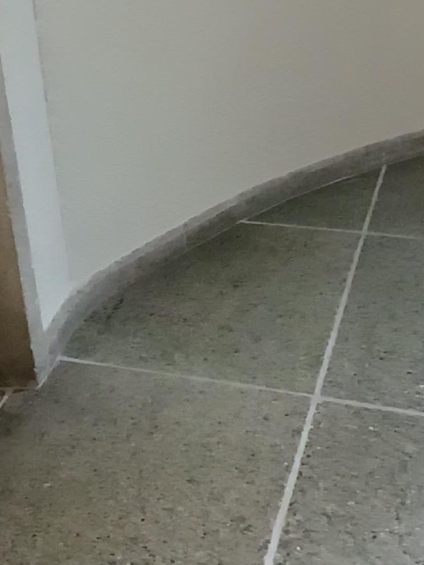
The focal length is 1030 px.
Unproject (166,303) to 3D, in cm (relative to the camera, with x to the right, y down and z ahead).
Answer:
(-12, 5, 262)

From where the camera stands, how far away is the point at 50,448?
2.18 meters

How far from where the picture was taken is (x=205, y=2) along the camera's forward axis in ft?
8.44

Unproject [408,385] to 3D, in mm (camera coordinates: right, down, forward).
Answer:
(429, 226, 2314)

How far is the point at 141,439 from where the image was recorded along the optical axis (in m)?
2.20

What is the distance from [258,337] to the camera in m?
2.48

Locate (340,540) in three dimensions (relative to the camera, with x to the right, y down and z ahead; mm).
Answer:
(235, 475, 1941)

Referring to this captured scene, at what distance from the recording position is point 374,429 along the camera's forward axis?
2.20 metres

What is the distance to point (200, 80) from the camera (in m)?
2.67

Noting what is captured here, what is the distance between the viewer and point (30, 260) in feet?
7.43

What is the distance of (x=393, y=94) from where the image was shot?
10.3 ft

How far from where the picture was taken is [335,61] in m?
2.96
